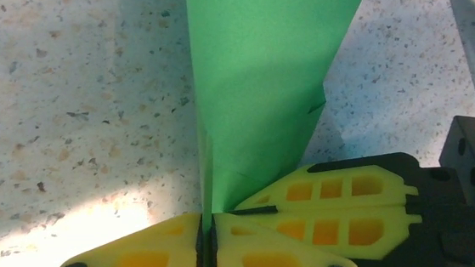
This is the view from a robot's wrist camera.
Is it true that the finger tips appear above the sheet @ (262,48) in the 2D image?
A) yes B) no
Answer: B
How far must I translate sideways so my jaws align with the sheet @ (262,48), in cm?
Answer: Right: 2.0 cm.
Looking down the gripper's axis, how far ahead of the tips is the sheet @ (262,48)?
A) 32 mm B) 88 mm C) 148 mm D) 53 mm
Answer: D
